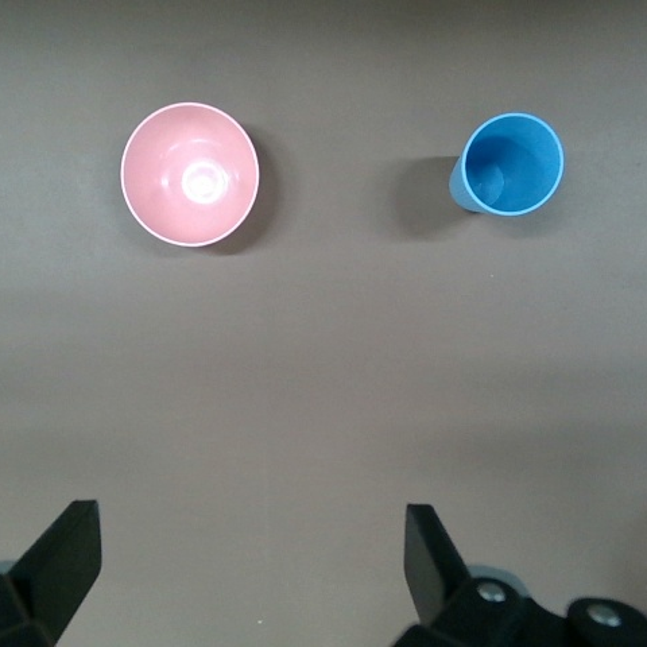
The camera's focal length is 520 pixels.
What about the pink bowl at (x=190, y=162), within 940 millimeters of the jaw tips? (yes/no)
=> yes
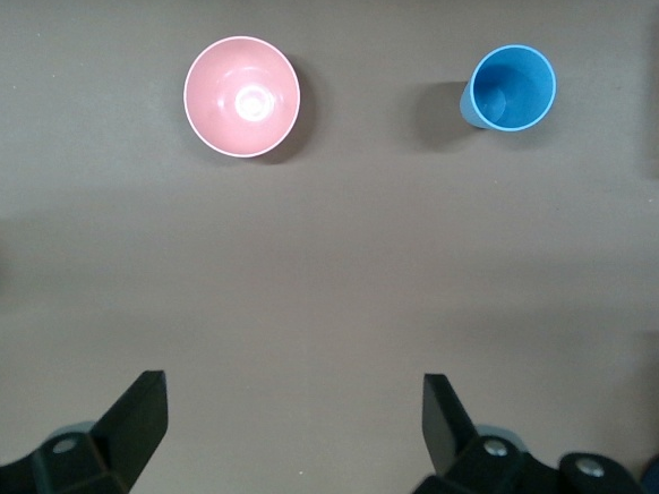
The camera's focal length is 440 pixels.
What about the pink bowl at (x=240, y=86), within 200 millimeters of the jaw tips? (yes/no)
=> no
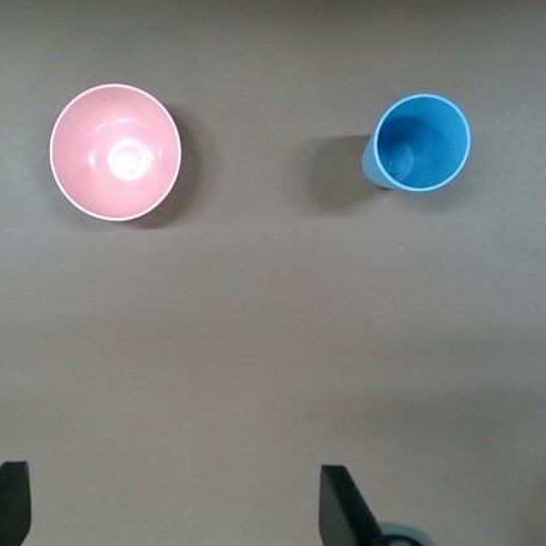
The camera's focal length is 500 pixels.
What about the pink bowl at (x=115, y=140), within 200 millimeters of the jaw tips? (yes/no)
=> no
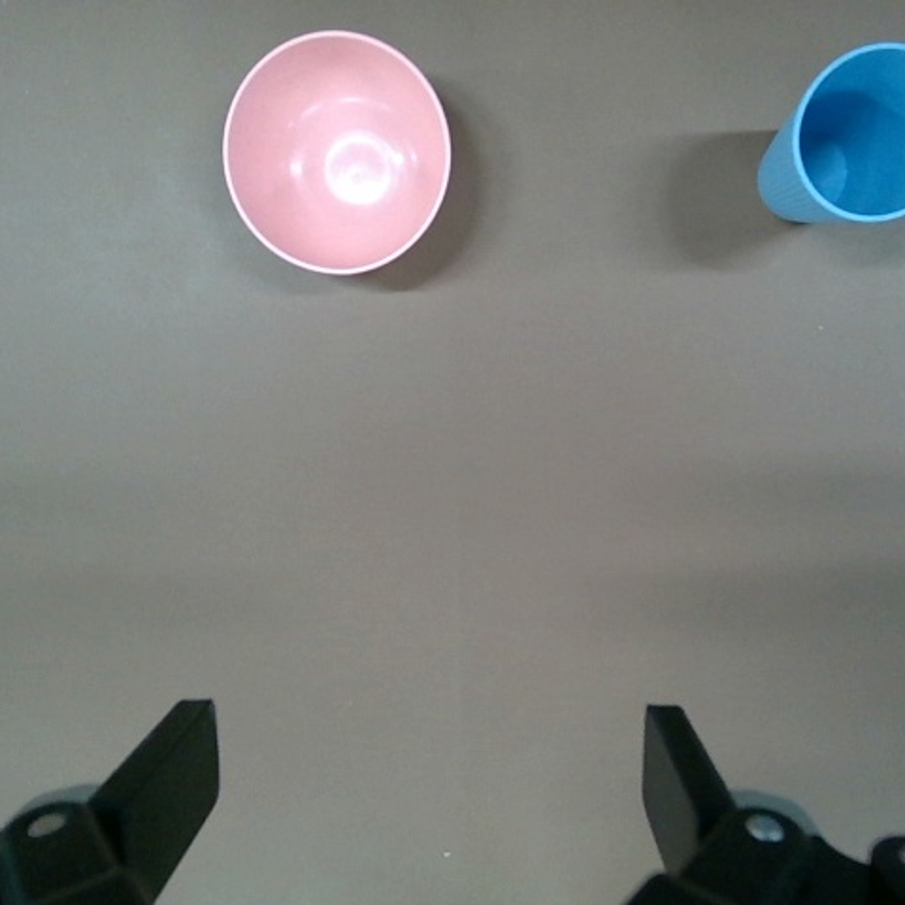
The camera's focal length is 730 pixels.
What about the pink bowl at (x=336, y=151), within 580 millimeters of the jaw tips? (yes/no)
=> yes
